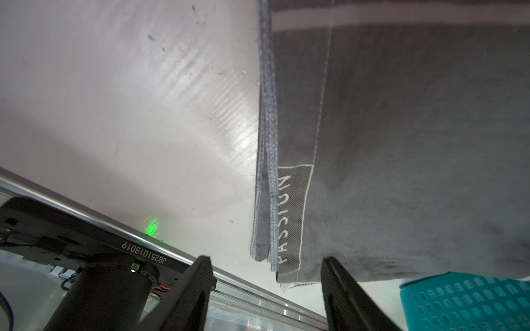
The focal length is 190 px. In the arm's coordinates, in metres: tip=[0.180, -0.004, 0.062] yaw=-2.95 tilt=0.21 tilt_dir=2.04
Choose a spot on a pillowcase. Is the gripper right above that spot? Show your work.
Pillowcase: pixel (401, 143)
Spot straight below the gripper: (261, 189)
Offset right in the picture ≈ 0.079 m
Offset up in the picture ≈ 0.043 m
Picture right, in the arm's axes = (cos(yaw), sin(yaw)) = (cos(-2.95), sin(-2.95)) = (-0.982, -0.190)
Picture up, in the arm's axes = (-sin(yaw), cos(yaw)) = (0.190, -0.982)
Move = offset right · picture right + offset up · picture up = 0.079 · (-0.982, -0.190) + 0.043 · (0.190, -0.982) = (-0.069, -0.057) m
New position = tip + move = (0.180, -0.004) + (-0.069, -0.057) = (0.111, -0.061) m
Distance to move = √((-0.069)² + (-0.057)²) = 0.089 m
Lined up (within 0.02 m)? 0.089 ≥ 0.02, so no
